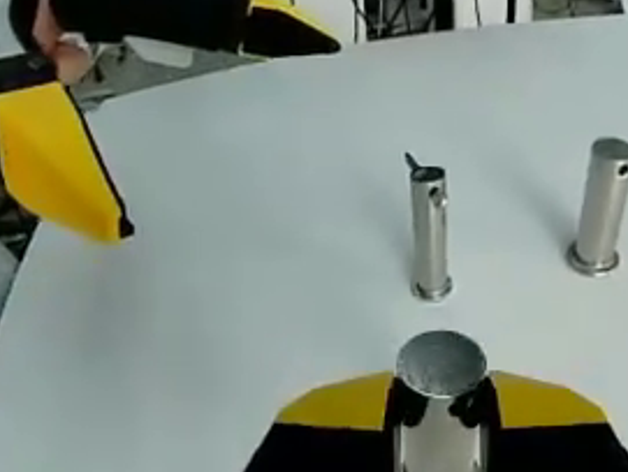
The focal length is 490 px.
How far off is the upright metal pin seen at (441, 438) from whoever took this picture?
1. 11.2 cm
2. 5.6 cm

1. 11.2 cm

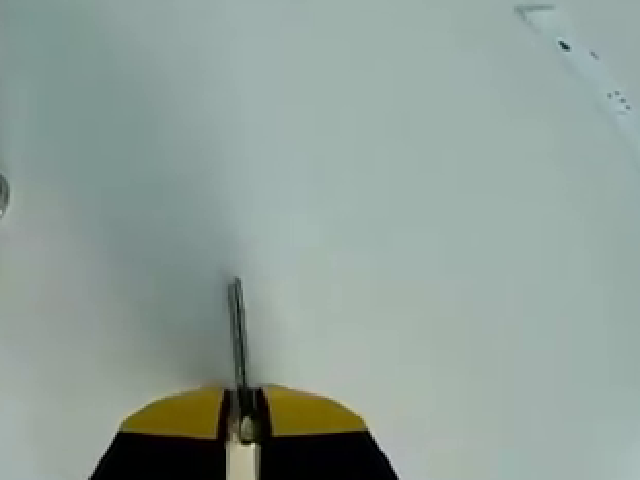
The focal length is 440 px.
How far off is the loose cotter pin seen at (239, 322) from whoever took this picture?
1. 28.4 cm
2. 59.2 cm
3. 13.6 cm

3. 13.6 cm

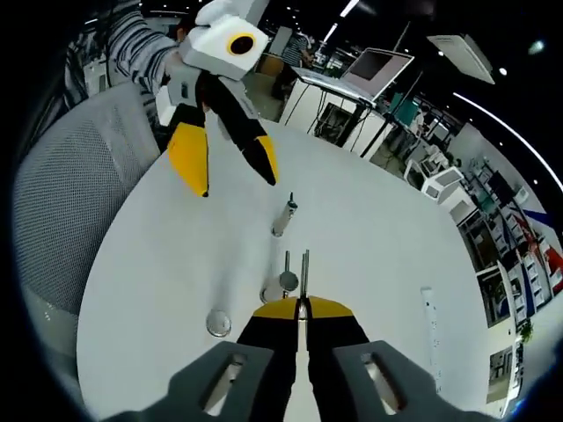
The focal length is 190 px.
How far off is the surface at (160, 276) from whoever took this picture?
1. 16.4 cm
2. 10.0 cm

1. 16.4 cm

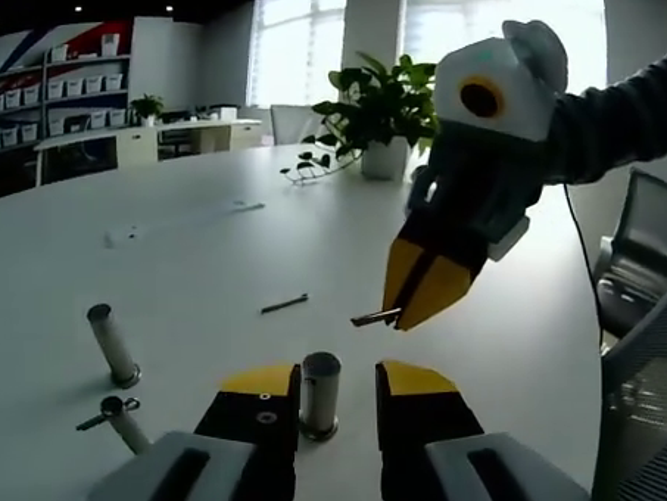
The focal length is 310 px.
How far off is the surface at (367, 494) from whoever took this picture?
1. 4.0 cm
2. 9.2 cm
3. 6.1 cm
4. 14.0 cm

4. 14.0 cm

